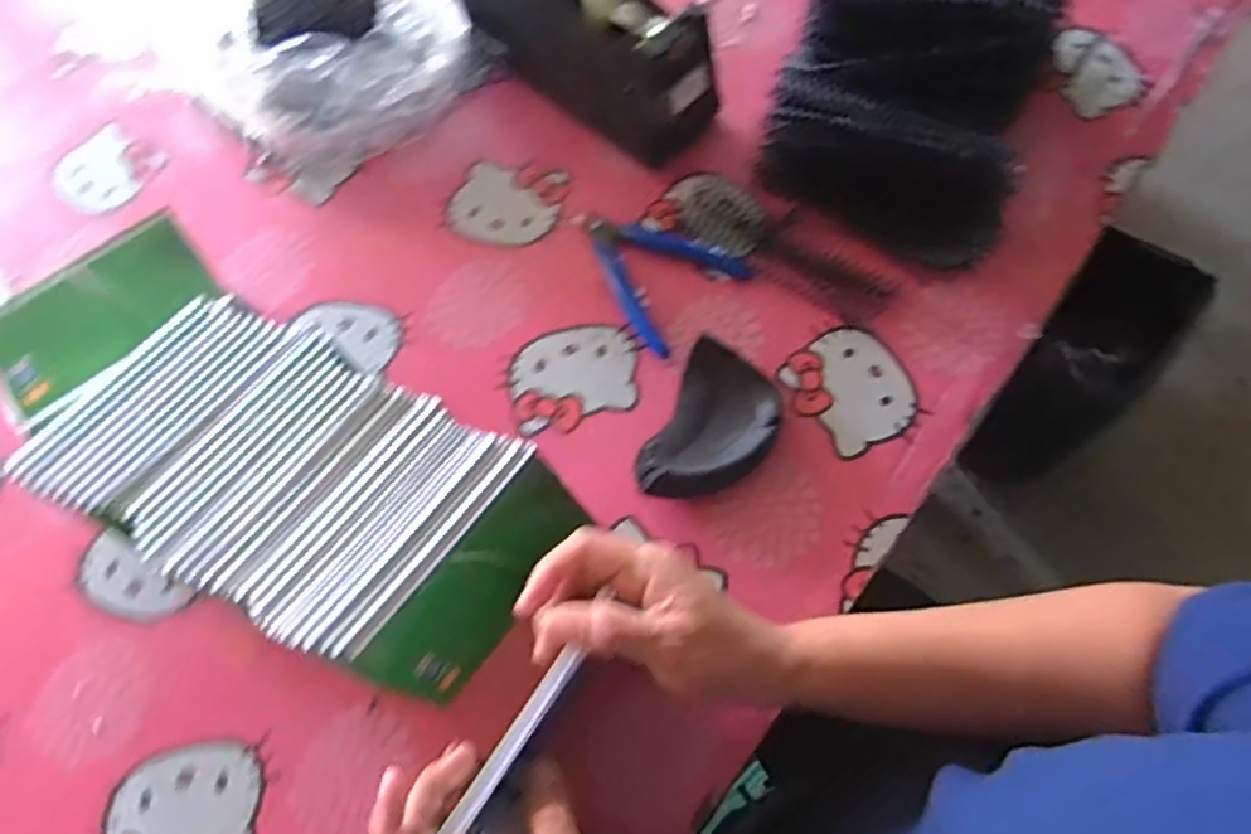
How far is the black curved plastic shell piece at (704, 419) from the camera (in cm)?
45.1
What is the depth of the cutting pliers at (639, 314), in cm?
50.5
